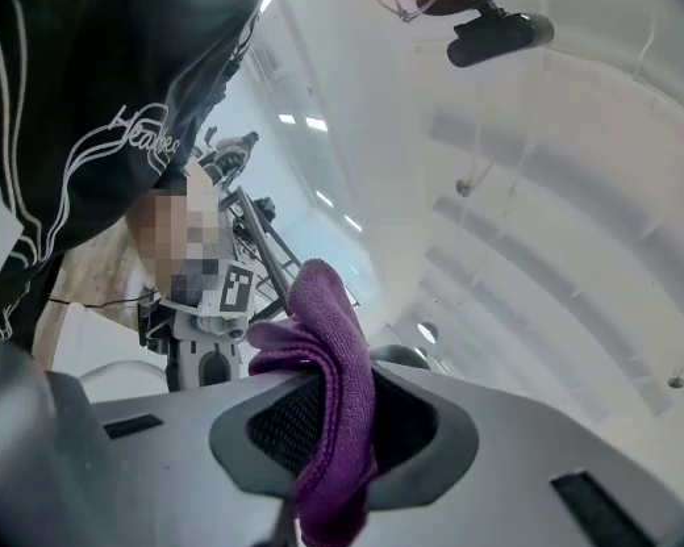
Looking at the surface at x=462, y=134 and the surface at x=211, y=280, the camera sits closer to the surface at x=211, y=280.
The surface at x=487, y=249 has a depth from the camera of 3.18 meters.
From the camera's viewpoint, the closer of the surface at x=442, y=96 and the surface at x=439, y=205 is the surface at x=442, y=96.
